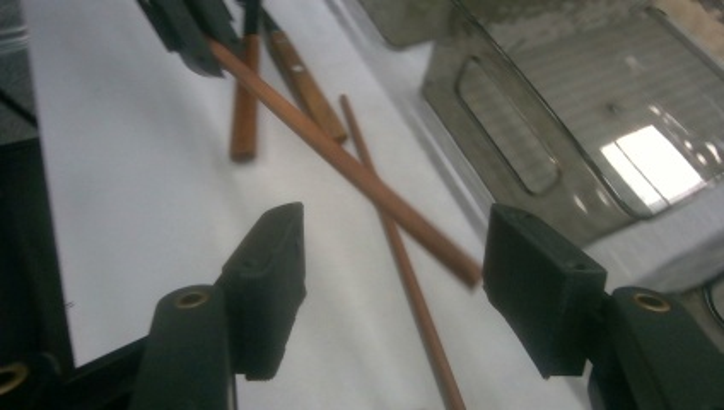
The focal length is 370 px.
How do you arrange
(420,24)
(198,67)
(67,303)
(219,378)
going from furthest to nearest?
(420,24)
(67,303)
(198,67)
(219,378)

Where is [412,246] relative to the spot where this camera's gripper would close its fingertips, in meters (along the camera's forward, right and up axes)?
(0.105, 0.021, -0.018)

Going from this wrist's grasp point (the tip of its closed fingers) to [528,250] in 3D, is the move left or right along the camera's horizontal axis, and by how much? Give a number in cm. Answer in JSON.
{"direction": "right", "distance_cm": 2.7}

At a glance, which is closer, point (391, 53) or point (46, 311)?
point (46, 311)

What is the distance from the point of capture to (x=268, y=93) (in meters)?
0.15

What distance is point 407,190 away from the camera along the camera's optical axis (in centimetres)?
23.3

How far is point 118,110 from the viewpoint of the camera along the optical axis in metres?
0.24

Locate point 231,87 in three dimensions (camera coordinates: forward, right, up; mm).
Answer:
(253, -89, 80)

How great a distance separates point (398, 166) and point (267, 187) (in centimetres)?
8.3

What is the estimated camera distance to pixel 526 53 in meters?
0.29

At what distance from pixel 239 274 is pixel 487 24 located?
242 millimetres

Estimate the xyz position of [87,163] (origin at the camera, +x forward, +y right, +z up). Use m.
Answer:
(0.218, -0.162, 0.025)

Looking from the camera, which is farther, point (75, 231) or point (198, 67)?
point (75, 231)

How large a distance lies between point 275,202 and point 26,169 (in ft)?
0.84

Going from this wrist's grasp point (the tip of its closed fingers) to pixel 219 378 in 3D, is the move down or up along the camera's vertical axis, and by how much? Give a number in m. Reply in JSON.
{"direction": "down", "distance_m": 0.017}

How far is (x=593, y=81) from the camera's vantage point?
0.941 ft

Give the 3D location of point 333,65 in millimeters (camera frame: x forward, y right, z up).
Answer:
(270, -20, 102)

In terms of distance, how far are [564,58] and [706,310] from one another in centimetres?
22.2

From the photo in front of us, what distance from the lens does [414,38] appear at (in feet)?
0.92

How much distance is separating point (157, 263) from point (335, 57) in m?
0.18

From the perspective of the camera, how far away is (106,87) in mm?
242

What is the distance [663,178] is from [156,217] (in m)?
0.33

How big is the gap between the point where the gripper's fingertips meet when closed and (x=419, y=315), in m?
0.10

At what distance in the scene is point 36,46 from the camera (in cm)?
25.1

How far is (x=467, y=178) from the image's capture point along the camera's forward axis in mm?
240

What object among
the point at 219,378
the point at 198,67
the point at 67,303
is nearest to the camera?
the point at 219,378

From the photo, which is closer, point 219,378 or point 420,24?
point 219,378
